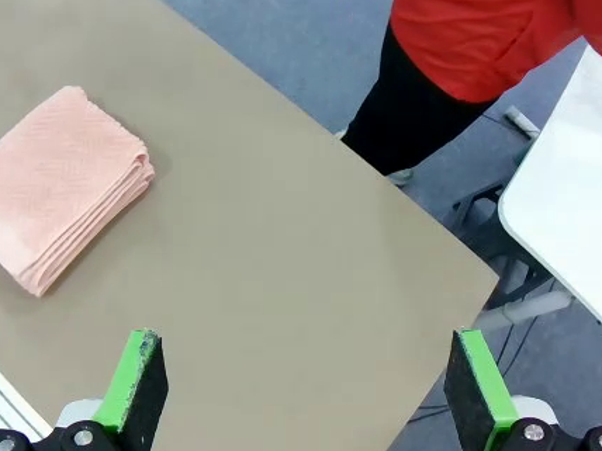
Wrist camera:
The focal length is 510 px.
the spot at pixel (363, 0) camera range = 2.0 m
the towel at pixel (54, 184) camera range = 0.6 m
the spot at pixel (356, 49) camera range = 1.9 m
